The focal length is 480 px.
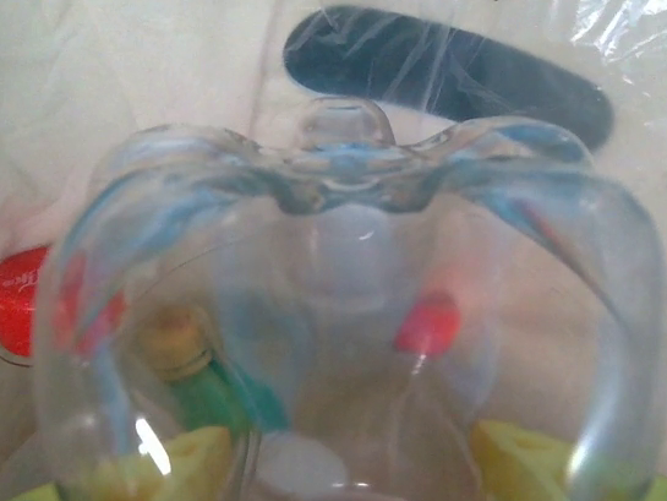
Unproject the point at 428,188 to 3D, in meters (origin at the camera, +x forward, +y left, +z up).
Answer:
(0.115, -0.023, 0.015)

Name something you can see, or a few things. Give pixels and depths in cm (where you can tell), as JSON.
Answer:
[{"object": "clear bottle", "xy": [355, 292]}, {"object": "red cap", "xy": [18, 304], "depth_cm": 11.5}, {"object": "green bottle", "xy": [220, 396]}]

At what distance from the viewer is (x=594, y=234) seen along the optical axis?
119mm

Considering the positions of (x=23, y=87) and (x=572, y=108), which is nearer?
(x=23, y=87)

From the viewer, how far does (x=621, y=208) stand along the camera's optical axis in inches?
4.71

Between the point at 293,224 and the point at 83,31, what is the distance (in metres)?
0.06

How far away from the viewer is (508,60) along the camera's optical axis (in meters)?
0.11

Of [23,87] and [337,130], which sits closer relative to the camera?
[23,87]

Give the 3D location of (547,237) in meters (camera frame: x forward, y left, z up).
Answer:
(0.119, -0.054, 0.003)

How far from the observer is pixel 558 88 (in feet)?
0.38

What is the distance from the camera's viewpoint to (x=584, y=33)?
0.348 feet

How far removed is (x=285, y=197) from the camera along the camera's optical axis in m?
0.11

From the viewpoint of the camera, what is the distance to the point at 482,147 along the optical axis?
0.12 m

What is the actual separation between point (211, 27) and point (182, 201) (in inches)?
1.45

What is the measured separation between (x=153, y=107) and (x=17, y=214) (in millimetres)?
43

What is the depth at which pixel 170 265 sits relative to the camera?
0.355 ft

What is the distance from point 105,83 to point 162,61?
12mm
